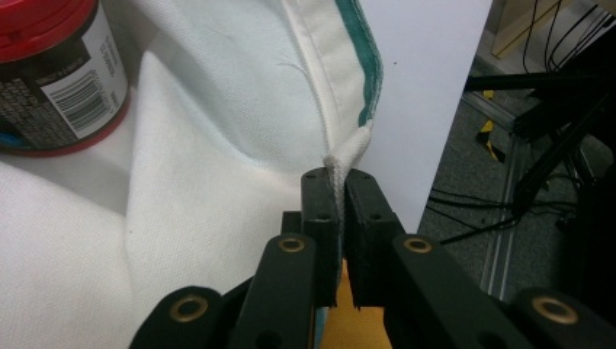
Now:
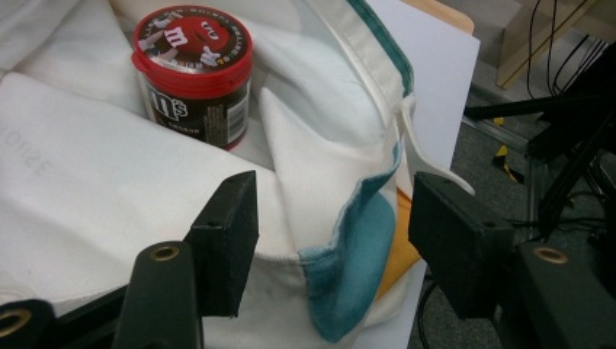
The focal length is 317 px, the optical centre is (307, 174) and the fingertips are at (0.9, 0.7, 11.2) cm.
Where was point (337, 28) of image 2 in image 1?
out of view
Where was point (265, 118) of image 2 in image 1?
[137, 107]
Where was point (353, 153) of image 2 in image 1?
[277, 180]
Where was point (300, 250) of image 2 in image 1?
out of view
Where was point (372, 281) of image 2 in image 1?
out of view
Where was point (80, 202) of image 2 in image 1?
out of view
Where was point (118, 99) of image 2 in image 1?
out of view
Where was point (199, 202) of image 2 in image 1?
out of view
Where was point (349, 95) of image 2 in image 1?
[283, 86]
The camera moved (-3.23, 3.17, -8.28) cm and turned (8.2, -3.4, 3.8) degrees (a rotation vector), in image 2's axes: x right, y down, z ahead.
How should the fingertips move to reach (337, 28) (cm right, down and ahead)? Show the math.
In image 1: out of view, so can't triangulate
Estimated depth ~ 22.0 cm
Right of the camera = (x - centre x) * depth / focal length = (337 - 307) * 22.0 / 317 = 2.1 cm
Down from the camera = (y - centre y) * depth / focal length = (28 - 174) * 22.0 / 317 = -10.1 cm
From the fingertips = (right, down, depth) - fingertips = (2.1, -10.1, 22.0) - (0.9, 0.7, 11.2) = (1.2, -10.8, 10.8) cm
If I closed now, would that point be between the fingertips? no
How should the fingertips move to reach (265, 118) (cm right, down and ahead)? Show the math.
In image 1: (137, 107)
Lens distortion: small
With the camera's turn undone = (137, 107) rotated by (-8.2, 3.4, -3.8) degrees = (161, 165)
Shift in x = 161 - 265 = -104 px
Pixels from centre = 161 - 307 = -146 px
Depth = (focal length * move right - pixels from centre * move ahead) / shift = (317 * (-3.23) - (-146) * (-8.28)) / (-104) = (-1023.91 - 1208.88) / (-104) = -2232.79 / (-104) = 21.5 cm
Right of the camera = (x - centre x) * depth / focal length = (265 - 307) * 21.5 / 317 = -2.8 cm
Down from the camera = (y - centre y) * depth / focal length = (118 - 174) * 21.5 / 317 = -3.8 cm
From the fingertips = (right, down, depth) - fingertips = (-2.8, -3.8, 21.5) - (0.9, 0.7, 11.2) = (-3.7, -4.5, 10.3) cm
If I closed now, would that point be between the fingertips? no
